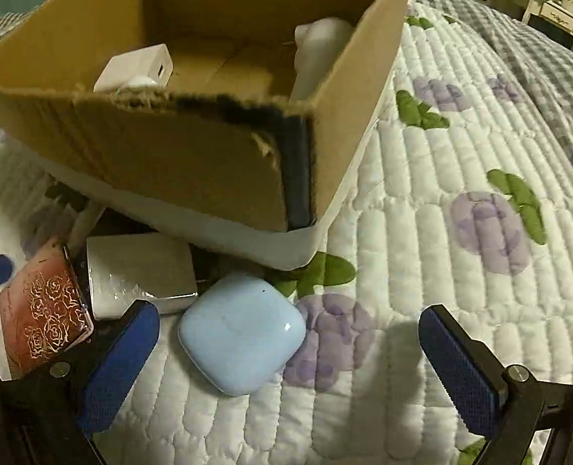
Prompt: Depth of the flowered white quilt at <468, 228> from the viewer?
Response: 5.4 inches

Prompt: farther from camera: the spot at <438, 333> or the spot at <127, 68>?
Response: the spot at <127, 68>

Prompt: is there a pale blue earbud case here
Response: yes

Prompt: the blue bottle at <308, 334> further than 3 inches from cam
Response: I can't tell, because I don't see any blue bottle.

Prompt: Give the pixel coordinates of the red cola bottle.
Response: I'd need a view that shows the red cola bottle, and this one doesn't.

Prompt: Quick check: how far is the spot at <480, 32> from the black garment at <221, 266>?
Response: I don't see any black garment in this image.

